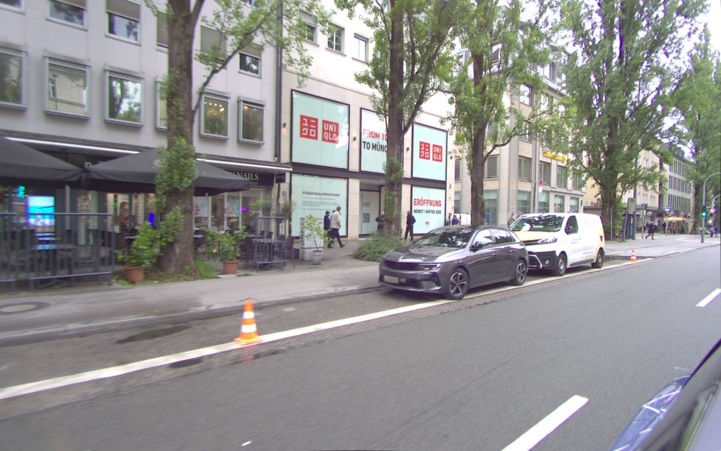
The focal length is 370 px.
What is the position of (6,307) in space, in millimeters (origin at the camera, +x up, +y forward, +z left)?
(-1291, 5820, 5445)

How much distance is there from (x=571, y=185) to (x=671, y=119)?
15602mm

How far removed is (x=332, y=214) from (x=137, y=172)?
354 inches

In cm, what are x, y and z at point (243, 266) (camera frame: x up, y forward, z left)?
(-123, 1053, 317)

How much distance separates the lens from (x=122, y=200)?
608 inches

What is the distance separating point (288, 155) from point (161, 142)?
10177mm

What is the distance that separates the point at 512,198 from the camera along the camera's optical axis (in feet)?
110

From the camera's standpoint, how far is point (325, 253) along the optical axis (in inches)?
557

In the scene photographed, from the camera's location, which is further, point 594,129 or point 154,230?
point 594,129

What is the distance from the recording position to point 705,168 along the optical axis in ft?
176

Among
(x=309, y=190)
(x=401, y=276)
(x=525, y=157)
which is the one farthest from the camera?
(x=525, y=157)

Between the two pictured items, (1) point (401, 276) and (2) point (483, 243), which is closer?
(1) point (401, 276)

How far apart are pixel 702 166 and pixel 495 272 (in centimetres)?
6634

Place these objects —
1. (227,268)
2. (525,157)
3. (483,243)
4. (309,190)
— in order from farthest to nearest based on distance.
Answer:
1. (525,157)
2. (309,190)
3. (227,268)
4. (483,243)

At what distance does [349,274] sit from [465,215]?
2220cm

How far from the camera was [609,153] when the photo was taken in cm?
2945

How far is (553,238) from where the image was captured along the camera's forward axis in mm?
10832

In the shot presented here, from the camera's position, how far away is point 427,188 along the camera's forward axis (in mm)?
25902

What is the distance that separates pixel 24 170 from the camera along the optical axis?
25.6ft

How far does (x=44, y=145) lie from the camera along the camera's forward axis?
38.9 feet

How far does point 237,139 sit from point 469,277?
13357 mm

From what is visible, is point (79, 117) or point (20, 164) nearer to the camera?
point (20, 164)

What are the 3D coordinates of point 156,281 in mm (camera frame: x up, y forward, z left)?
(-1312, 8477, 4528)
